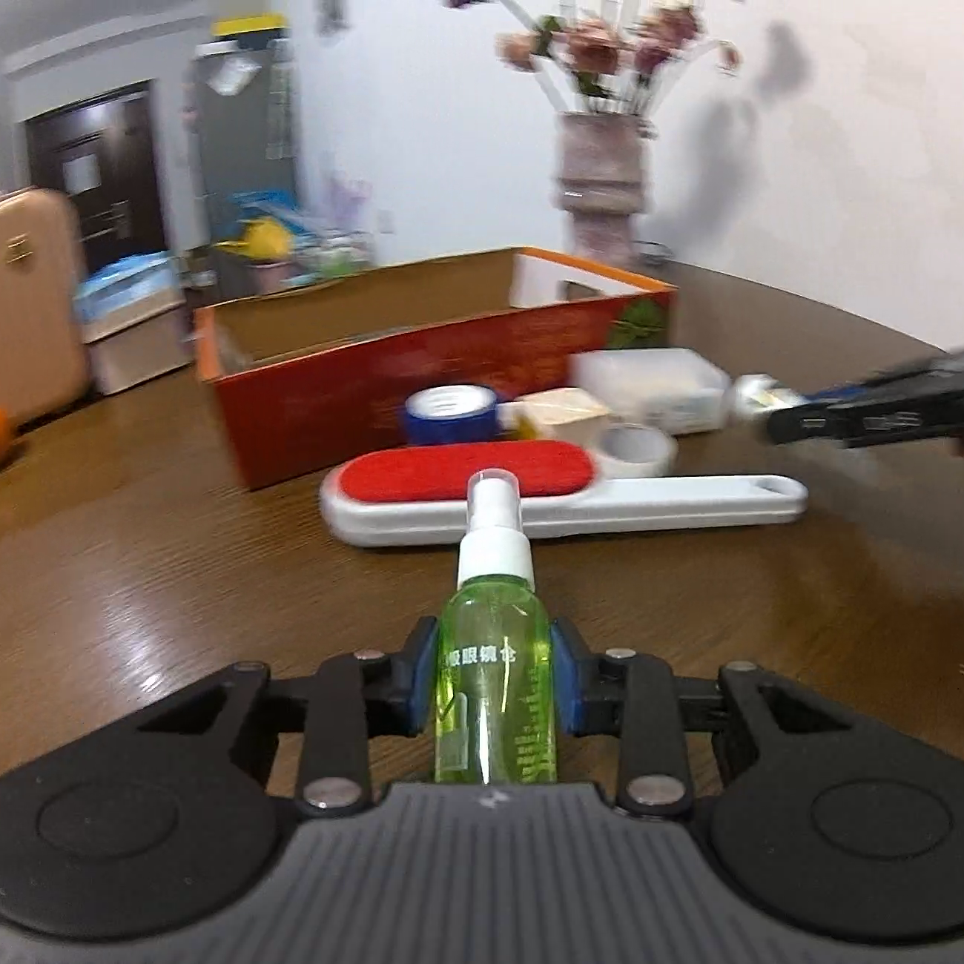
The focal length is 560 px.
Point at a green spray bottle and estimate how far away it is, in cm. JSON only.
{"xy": [497, 727], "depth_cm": 11.5}
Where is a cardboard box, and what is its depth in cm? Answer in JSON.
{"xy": [311, 373], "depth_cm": 28.2}
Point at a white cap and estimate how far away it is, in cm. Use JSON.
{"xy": [497, 547], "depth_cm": 15.8}
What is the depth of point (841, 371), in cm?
42.9
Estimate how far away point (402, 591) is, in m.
0.227
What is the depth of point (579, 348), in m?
0.357
